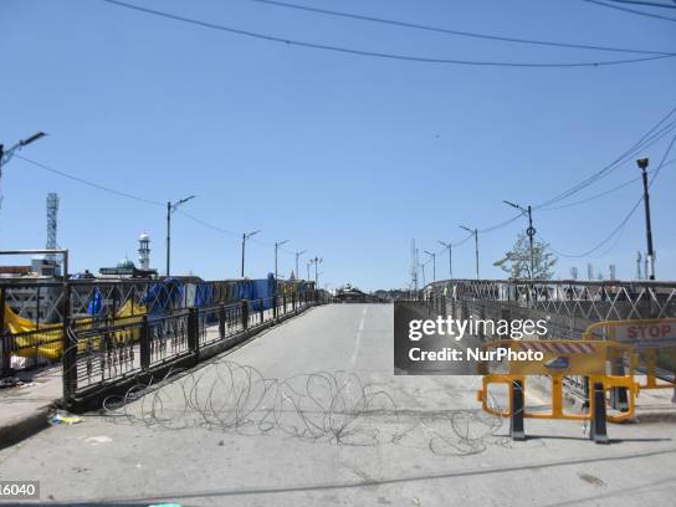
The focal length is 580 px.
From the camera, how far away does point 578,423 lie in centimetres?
843

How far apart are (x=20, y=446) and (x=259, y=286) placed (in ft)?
112

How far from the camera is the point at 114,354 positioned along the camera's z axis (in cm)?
1046

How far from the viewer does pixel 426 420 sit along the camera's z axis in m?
8.47

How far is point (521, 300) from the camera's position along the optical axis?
81.7ft

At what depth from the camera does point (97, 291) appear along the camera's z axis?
64.0 feet

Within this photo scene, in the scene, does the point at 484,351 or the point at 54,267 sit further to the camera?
the point at 54,267

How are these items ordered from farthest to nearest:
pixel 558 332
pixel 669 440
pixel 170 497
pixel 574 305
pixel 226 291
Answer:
pixel 226 291, pixel 574 305, pixel 558 332, pixel 669 440, pixel 170 497

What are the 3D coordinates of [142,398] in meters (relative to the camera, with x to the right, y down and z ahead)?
(-3.40, 2.51, 10.08)

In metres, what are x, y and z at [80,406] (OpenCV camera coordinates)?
(-3.92, 2.34, 8.82)

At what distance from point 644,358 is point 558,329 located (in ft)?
5.20

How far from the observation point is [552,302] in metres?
22.3

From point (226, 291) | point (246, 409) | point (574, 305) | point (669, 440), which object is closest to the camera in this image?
point (669, 440)

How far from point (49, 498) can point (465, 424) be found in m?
5.34

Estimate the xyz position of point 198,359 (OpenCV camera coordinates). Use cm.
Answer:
(-355, 270, 1476)

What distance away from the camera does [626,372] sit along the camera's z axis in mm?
11095

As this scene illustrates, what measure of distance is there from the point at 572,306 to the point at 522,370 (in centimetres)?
1505

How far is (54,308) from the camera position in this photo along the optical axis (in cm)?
1864

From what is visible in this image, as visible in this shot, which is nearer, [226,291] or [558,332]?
[558,332]

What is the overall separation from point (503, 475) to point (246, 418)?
3.94m

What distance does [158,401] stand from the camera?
9.79m

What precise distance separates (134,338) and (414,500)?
9.38 meters

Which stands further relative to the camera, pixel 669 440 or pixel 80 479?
pixel 669 440
